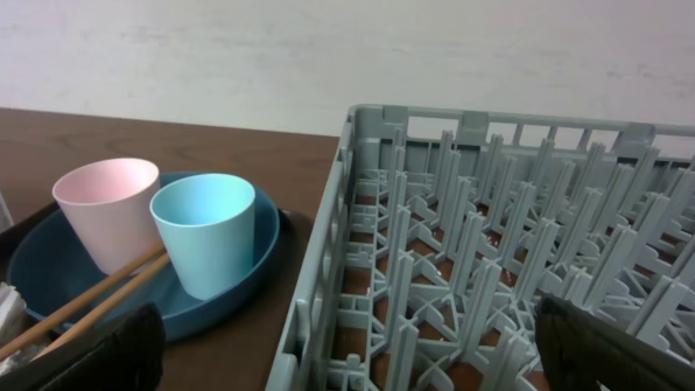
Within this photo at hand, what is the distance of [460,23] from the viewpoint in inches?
20.10

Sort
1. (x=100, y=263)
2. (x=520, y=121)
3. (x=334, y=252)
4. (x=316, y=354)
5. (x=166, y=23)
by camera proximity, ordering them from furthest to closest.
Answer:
(x=166, y=23)
(x=520, y=121)
(x=100, y=263)
(x=334, y=252)
(x=316, y=354)

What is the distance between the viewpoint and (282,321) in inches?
11.74

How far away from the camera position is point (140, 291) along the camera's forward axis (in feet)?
1.019

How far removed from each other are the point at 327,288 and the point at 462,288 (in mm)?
125

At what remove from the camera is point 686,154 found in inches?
17.68

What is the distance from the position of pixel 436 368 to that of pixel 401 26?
0.442 m

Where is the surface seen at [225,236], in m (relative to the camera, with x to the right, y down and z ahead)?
(-0.085, 0.028, 0.262)

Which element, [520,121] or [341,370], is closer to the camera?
[341,370]

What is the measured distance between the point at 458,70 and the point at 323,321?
0.435 metres

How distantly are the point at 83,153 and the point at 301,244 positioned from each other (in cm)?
38.4

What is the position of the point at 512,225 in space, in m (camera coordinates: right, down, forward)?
(0.152, 0.028, 0.349)

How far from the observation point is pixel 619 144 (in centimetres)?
42.5

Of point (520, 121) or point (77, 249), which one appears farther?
point (520, 121)

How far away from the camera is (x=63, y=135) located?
1.909ft

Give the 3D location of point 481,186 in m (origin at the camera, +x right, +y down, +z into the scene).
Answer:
(0.157, -0.011, 0.447)

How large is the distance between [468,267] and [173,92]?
545mm

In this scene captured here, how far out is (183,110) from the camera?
0.630 meters

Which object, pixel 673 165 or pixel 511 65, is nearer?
pixel 673 165

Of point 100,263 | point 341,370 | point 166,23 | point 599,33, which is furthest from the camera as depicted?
point 166,23

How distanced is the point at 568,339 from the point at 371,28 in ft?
1.709

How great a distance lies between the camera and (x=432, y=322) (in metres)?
0.287

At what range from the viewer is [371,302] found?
0.298 meters
